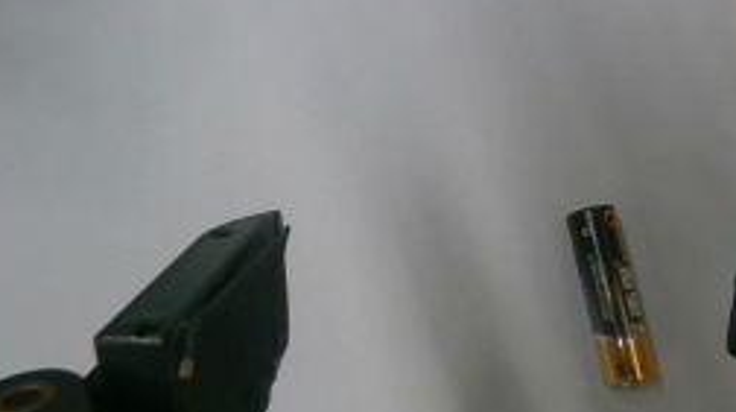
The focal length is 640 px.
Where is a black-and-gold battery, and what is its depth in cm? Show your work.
Location: (600, 243)
Opposite edges: (592, 210), (633, 383)
Size in the image = sqrt((633 - 592)^2 + (383 - 210)^2) = 178 px
Physical size ≈ 4.8 cm
Distance = focal length * physical size / size in the image = 640 * 4.8 / 178 = 17.3 cm
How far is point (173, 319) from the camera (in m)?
0.067
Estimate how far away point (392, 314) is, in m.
0.183
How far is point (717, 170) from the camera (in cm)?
19.3
